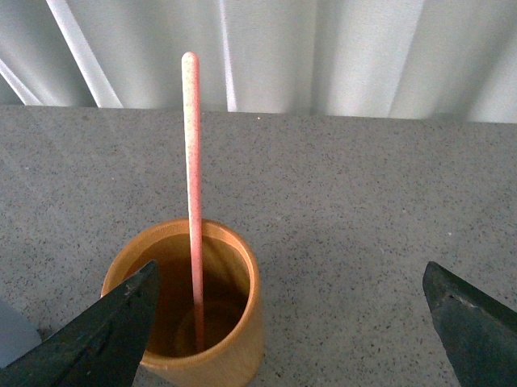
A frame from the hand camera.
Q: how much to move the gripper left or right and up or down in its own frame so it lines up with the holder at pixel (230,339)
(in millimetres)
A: Left: 21 millimeters, down: 60 millimeters.
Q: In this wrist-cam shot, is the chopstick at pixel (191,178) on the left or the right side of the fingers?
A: Left.
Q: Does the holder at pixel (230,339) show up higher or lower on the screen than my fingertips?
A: Lower.
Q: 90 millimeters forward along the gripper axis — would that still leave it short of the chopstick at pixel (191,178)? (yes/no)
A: No.
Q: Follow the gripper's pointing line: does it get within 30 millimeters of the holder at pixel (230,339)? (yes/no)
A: No.
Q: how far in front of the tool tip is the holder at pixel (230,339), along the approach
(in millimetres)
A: 18 millimeters.
